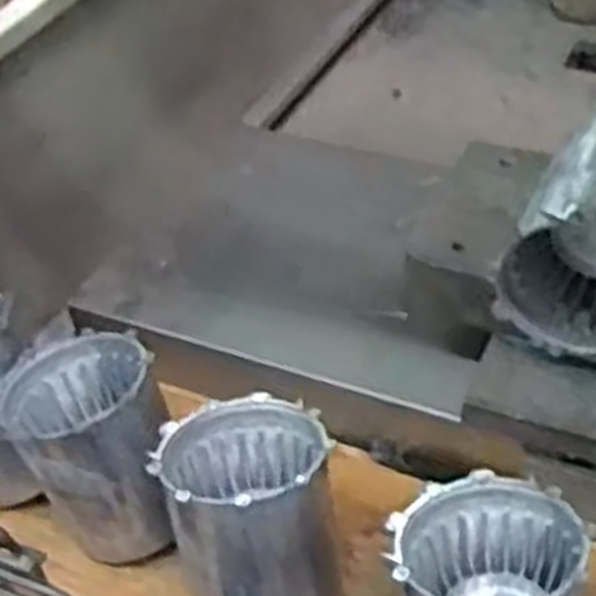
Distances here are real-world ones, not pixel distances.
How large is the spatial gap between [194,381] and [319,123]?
0.525 m

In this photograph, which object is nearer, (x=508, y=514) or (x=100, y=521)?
(x=508, y=514)

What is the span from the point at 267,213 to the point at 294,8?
355 mm

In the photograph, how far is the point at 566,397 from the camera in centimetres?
57.4

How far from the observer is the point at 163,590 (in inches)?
23.73

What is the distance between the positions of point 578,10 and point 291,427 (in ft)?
1.023

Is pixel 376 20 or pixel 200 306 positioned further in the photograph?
pixel 376 20

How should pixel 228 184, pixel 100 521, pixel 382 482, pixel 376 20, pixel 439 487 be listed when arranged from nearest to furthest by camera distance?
pixel 439 487, pixel 100 521, pixel 382 482, pixel 228 184, pixel 376 20

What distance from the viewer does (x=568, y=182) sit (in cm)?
55.8

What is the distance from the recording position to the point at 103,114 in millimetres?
836

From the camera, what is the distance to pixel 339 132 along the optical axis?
1.106m

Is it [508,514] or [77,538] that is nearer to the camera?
[508,514]

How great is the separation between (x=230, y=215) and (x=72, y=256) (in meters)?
0.138

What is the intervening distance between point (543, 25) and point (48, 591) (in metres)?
0.965

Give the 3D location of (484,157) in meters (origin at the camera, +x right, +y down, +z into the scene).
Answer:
(0.125, -0.093, 0.691)

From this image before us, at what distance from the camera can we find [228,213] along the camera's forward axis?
2.556 ft

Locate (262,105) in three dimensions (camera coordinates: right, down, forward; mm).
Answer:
(-37, -199, 1082)

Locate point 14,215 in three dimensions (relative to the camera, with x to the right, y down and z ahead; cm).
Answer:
(-20.8, -5.9, 75.5)

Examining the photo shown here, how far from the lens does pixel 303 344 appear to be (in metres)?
0.713

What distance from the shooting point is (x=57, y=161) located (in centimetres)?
79.2

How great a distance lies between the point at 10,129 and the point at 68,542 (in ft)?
0.966

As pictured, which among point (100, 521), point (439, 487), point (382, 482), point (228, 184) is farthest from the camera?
point (228, 184)

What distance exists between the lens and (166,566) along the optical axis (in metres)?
0.620
